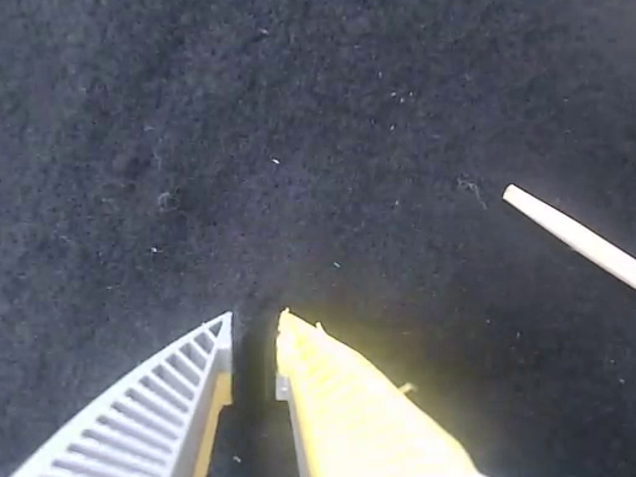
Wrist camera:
[INFO] the spot at pixel [525, 10] camera distance (cm): 14.2
[INFO] Euclidean distance the spot at pixel [249, 268] to the table located at [160, 132] (cm): 3.9
[INFO] distance from camera to the table located at [160, 132] (cm): 13.2
[INFO] estimated 3D distance, the spot at pixel [25, 325] to the spot at pixel [183, 112] (cm): 6.2
[INFO] range to the spot at pixel [25, 325] (cm): 12.7
[INFO] straight-line distance the spot at pixel [166, 424] to the spot at pixel [525, 10] (cm): 12.6
